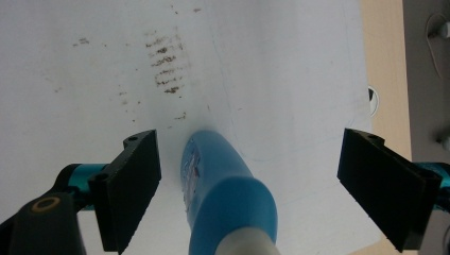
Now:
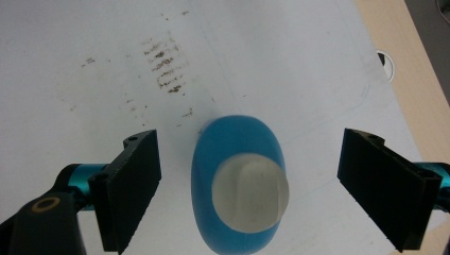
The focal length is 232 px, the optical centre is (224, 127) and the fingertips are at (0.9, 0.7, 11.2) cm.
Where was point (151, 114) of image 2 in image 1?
[143, 111]
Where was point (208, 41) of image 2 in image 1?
[215, 47]
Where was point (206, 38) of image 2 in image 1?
[213, 43]
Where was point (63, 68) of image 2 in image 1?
[50, 43]
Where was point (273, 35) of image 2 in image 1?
[280, 53]
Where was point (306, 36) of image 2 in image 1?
[310, 61]
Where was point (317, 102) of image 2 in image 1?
[306, 126]
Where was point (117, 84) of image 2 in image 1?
[111, 73]
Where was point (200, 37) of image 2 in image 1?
[207, 40]
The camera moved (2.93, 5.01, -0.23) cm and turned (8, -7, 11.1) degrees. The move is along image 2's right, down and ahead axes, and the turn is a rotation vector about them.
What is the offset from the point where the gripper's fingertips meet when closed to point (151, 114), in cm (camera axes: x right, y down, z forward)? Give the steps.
Same point in image 1: (143, 111)
Lens distortion: small
With the camera's turn undone = (143, 111) rotated by (-8, 7, -11.1) degrees = (175, 156)
Disparity in y = 156 - 114 = 42 px
Pixels from centre = 156 - 127 = 29 px
Depth = (focal length * move down - pixels from centre * move ahead) / disparity = (232 * 5.01 - 29 * (-0.23)) / 42 = (1162.32 - (-6.67)) / 42 = 1168.99 / 42 = 27.8 cm
Right of the camera = (x - centre x) * depth / focal length = (151 - 224) * 27.8 / 232 = -8.7 cm
Down from the camera = (y - centre y) * depth / focal length = (114 - 127) * 27.8 / 232 = -1.6 cm
From the fingertips = (right, down, depth) - fingertips = (-8.7, -1.6, 27.8) - (0.9, 0.7, 11.2) = (-9.6, -2.3, 16.6) cm
Between the fingers? no
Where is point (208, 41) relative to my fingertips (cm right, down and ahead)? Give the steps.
Same point in image 1: (215, 47)
Lens distortion: small
With the camera's turn undone = (215, 47) rotated by (-8, 7, -11.1) degrees = (231, 82)
Disparity in y = 82 - 41 = 41 px
Pixels from centre = 82 - 127 = -45 px
Depth = (focal length * move down - pixels from centre * move ahead) / disparity = (232 * 5.01 - (-45) * (-0.23)) / 41 = (1162.32 - 10.35) / 41 = 1151.97 / 41 = 28.1 cm
Right of the camera = (x - centre x) * depth / focal length = (208 - 224) * 28.1 / 232 = -1.9 cm
Down from the camera = (y - centre y) * depth / focal length = (41 - 127) * 28.1 / 232 = -10.4 cm
From the fingertips = (right, down, depth) - fingertips = (-1.9, -10.4, 28.1) - (0.9, 0.7, 11.2) = (-2.8, -11.1, 16.9) cm
Between the fingers? no
